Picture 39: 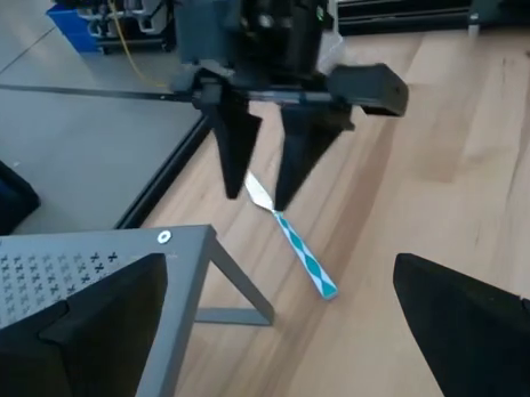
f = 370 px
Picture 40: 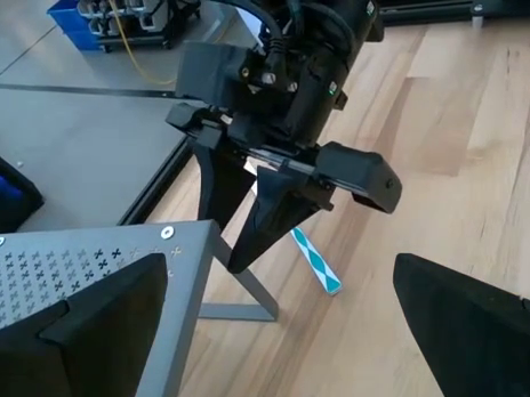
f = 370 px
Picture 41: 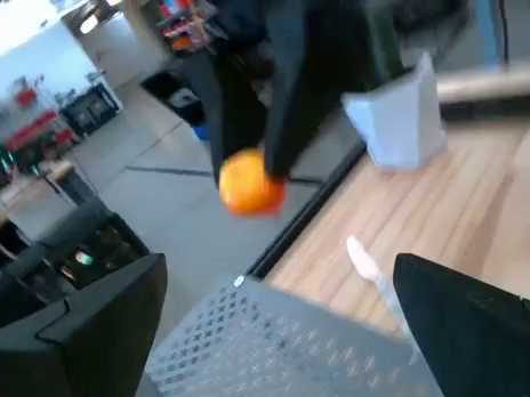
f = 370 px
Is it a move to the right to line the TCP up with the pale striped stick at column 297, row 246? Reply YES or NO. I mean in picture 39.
YES
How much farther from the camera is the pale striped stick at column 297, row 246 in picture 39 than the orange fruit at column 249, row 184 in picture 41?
21 cm
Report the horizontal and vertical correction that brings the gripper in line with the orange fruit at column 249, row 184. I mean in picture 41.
Left by 1 cm, then up by 1 cm
